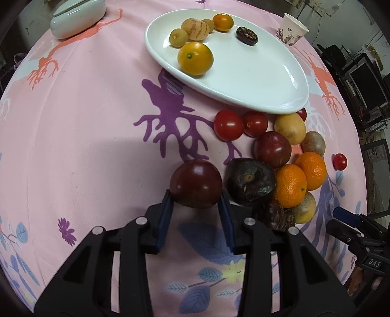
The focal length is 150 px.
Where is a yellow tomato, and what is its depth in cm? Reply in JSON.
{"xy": [195, 58], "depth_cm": 12.3}
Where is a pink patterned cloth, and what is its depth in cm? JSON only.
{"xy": [85, 134], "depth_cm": 12.3}
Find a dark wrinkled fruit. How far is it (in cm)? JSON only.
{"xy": [249, 181], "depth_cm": 11.8}
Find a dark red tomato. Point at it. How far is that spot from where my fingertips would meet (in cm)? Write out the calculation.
Where the fingertips would meet: at (194, 194), depth: about 13.1 cm
Dark red tomato: at (196, 186), depth: about 10.1 cm
Forward = object depth - fingertip depth = 10.1 - 13.1 = -3.0 cm
Right of the fingertips: about 0.1 cm
Down from the fingertips: about -1.3 cm
Distance = sqrt(forward^2 + right^2 + down^2) = sqrt((-3.0)^2 + 0.1^2 + (-1.3)^2) = 3.3 cm
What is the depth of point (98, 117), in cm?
13.0
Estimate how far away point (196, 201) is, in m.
0.104
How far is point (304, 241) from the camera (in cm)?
5.2
